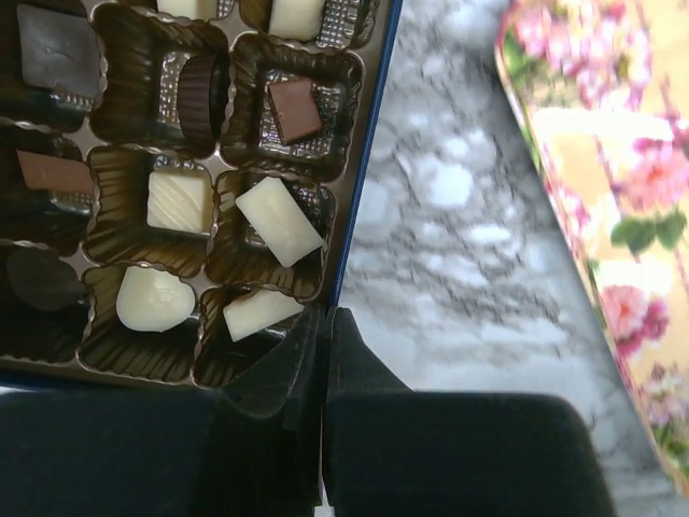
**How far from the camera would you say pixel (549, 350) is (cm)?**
23.0 cm

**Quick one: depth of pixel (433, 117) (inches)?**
7.5 in

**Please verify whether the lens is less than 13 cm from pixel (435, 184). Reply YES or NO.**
NO

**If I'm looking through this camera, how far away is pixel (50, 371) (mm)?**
153 mm

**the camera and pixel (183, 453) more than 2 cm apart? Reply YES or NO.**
YES

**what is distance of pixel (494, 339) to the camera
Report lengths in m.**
0.225 m

